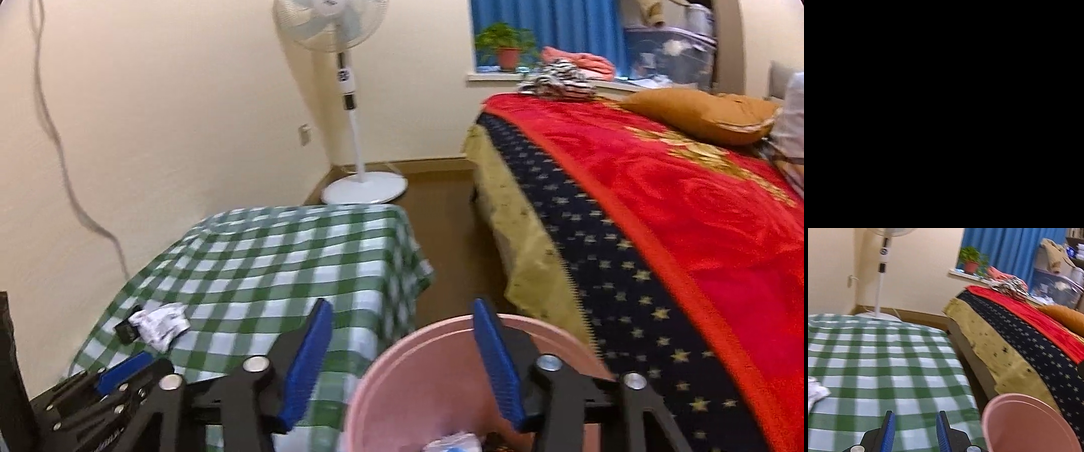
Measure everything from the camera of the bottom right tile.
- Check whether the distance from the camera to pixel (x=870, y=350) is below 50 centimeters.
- Yes
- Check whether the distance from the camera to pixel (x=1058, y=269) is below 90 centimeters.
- No
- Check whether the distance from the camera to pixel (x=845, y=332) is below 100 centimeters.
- Yes
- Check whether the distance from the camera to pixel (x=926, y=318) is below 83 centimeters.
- No
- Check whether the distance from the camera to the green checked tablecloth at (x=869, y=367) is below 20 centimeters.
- No
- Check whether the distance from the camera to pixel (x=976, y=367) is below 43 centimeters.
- No
